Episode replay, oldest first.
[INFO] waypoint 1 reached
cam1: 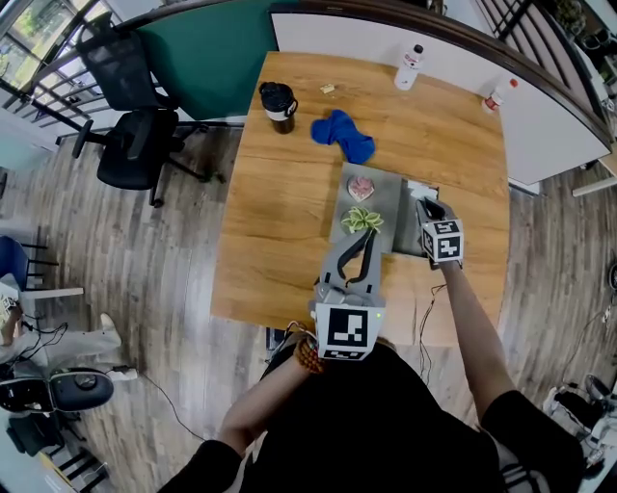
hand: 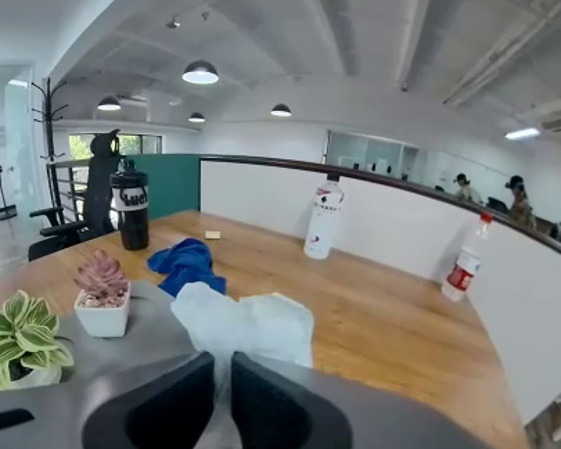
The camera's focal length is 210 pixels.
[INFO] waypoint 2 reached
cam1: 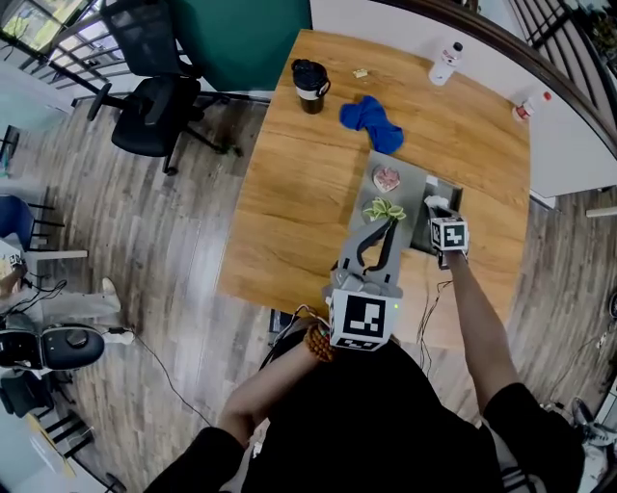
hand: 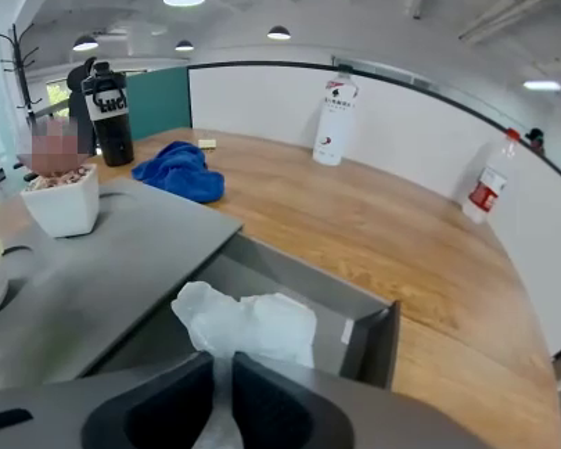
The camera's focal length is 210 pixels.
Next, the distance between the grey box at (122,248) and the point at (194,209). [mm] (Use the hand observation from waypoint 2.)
70 mm
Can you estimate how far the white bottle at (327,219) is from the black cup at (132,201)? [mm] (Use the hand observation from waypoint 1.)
453 mm
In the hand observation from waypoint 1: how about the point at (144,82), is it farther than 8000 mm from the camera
No
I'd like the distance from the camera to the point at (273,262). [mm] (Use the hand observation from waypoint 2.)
174 mm
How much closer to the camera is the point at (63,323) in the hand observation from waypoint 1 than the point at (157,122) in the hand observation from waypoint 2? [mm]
652 mm
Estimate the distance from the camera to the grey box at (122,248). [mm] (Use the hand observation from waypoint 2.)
120 mm
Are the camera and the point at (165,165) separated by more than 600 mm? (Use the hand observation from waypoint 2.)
No
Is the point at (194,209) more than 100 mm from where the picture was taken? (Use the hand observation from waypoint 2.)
Yes
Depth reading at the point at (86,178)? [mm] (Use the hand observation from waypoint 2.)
110 mm
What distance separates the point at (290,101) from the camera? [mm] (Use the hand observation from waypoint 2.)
560 mm
